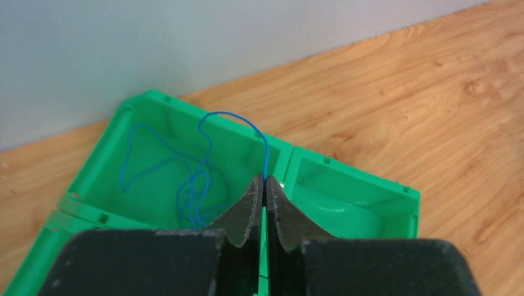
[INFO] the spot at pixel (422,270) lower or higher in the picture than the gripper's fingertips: lower
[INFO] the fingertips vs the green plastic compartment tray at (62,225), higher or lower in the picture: higher
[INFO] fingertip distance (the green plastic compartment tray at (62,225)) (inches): 6.6
